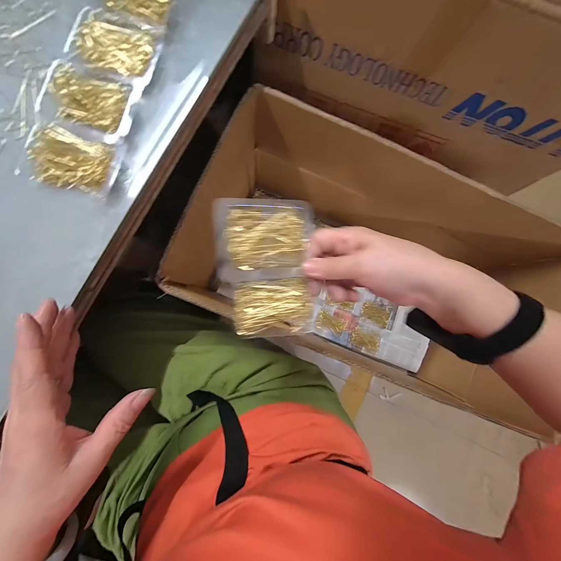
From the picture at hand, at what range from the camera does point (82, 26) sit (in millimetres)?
255

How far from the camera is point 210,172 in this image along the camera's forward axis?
34.9 cm

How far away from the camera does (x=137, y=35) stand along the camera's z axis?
265 mm

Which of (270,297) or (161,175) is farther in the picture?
(161,175)

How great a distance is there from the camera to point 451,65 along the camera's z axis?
1.161ft

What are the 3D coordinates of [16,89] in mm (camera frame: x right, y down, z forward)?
(-278, -201, 265)

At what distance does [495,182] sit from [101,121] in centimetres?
71.7

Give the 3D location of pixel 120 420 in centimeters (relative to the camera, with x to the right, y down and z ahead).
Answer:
(-12.3, 10.7, 19.3)

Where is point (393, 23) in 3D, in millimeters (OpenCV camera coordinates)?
(147, -335, 327)

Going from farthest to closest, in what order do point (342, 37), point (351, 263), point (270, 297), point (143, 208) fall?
point (342, 37) > point (143, 208) > point (270, 297) > point (351, 263)

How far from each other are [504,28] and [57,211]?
21.60 inches

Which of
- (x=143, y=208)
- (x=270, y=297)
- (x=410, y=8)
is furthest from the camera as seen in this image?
(x=410, y=8)

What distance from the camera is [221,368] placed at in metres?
0.40

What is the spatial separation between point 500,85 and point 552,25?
2.87 inches

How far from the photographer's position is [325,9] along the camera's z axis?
339 millimetres

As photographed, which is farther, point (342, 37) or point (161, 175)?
point (342, 37)

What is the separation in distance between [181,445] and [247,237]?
297mm

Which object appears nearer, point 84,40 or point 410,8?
point 84,40

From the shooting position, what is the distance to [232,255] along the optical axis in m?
0.22

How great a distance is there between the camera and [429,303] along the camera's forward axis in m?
0.22

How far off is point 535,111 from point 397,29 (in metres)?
0.25

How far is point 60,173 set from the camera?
0.25 metres

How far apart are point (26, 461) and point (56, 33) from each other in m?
0.41
